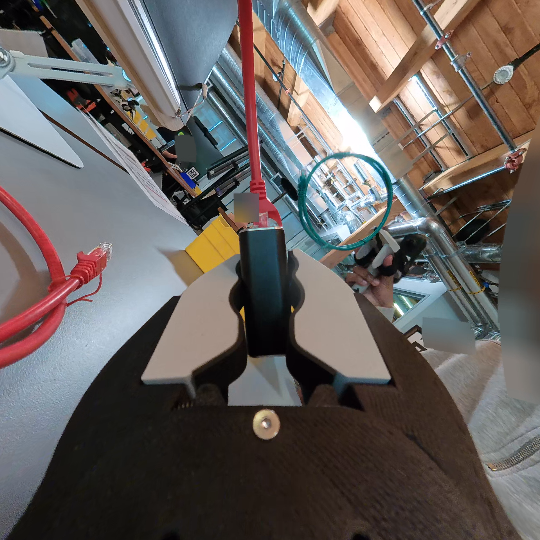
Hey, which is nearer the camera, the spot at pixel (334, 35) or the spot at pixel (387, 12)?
The spot at pixel (387, 12).

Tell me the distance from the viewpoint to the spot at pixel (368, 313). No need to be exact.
8 centimetres.

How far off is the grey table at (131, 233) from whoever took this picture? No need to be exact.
28 centimetres.

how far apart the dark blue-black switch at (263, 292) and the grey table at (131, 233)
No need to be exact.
25 centimetres.

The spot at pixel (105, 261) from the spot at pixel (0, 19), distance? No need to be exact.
390 centimetres.

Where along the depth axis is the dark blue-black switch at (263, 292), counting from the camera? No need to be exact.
10 centimetres.

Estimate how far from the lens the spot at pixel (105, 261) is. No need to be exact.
16 centimetres.

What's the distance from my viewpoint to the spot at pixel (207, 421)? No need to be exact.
5 centimetres.

